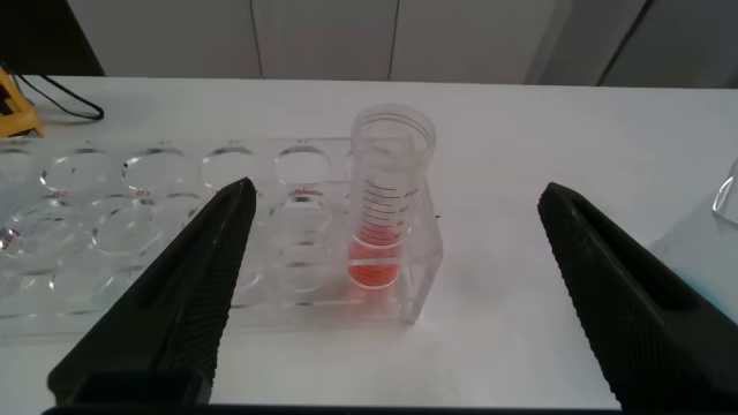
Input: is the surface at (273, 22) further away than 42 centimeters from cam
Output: Yes.
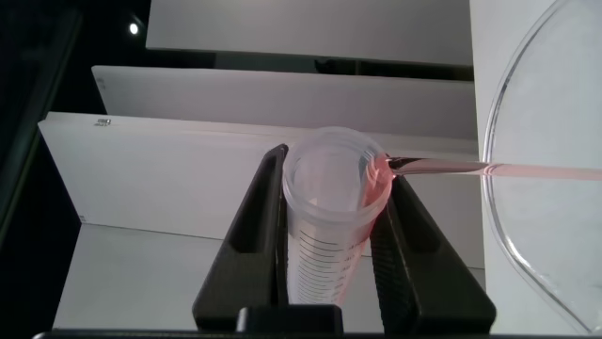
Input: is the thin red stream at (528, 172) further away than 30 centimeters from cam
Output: No.
